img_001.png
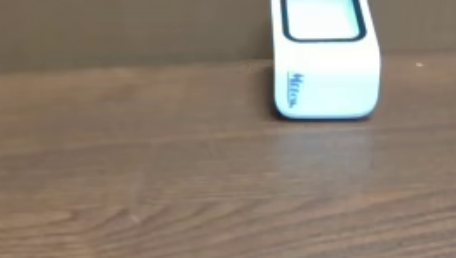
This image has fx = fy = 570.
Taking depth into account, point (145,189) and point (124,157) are 5.1 centimetres apart.
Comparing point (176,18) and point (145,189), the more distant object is point (176,18).
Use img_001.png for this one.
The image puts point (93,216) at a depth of 39.2 centimetres.
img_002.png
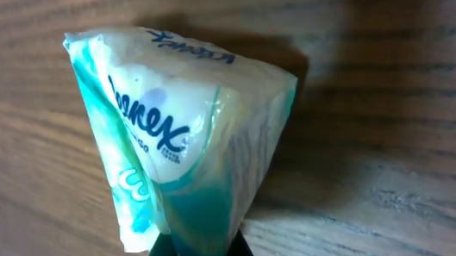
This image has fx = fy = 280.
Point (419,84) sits 6.6 centimetres from the camera.
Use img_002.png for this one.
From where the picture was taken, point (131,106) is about 5.4 centimetres away.
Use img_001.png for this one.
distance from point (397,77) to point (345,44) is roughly 11.8 centimetres
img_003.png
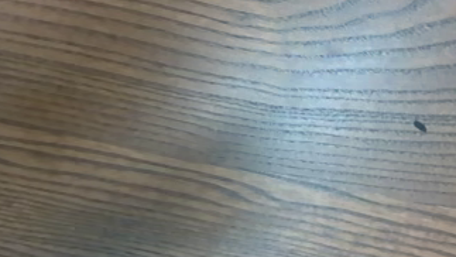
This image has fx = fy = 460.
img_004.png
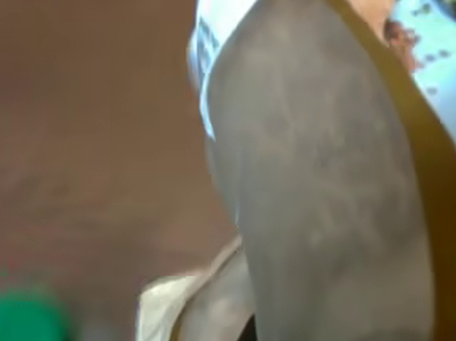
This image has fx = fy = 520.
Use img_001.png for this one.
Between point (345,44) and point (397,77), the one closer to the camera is point (345,44).
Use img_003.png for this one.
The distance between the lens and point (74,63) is 25.7 centimetres.
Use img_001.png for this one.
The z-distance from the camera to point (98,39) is 62.9 centimetres.
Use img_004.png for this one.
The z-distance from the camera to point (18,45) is 51.4 centimetres.
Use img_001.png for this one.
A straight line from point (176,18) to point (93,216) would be 29.1 centimetres long.
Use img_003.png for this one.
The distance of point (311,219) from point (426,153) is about 7.9 centimetres.
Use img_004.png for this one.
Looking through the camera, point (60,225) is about 43.2 centimetres away.
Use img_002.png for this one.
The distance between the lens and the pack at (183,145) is 5.2 centimetres.
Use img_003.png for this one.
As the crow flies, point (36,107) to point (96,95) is 3.5 centimetres.
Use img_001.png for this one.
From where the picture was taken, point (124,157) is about 45.8 centimetres away.
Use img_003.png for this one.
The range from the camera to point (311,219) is 27.2 centimetres.
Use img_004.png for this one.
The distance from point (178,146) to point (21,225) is 14.1 centimetres.
